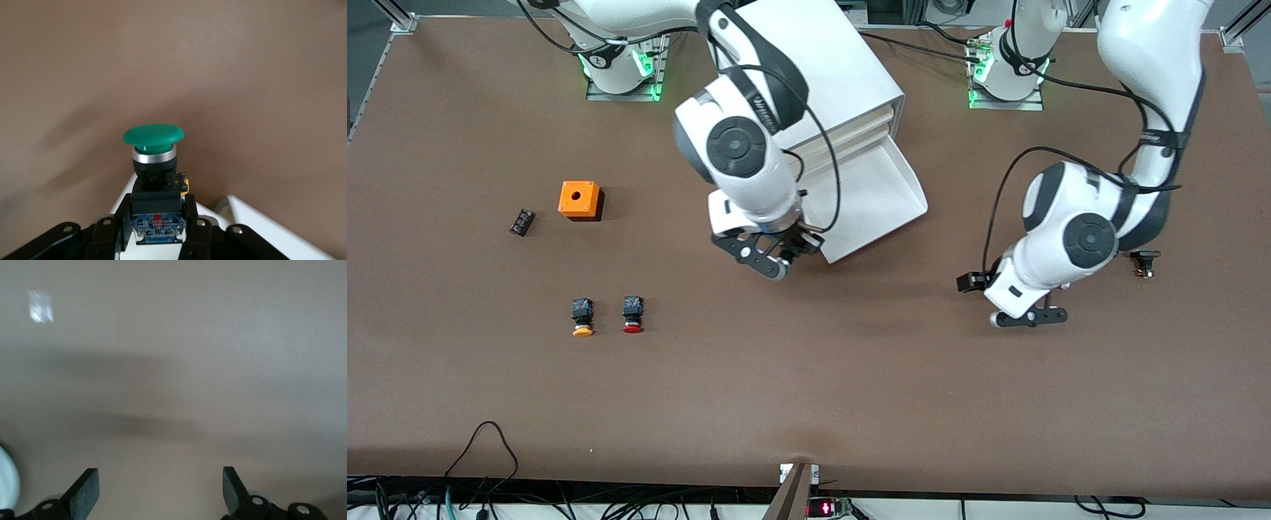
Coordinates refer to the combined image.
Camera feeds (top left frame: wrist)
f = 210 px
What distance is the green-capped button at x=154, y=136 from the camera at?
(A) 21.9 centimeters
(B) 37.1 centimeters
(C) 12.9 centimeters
C
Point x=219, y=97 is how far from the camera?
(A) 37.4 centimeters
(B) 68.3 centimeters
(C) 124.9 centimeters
A
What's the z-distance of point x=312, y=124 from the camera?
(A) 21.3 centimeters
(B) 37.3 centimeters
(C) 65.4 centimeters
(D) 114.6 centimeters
B
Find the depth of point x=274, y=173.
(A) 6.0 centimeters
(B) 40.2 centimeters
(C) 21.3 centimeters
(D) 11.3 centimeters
B
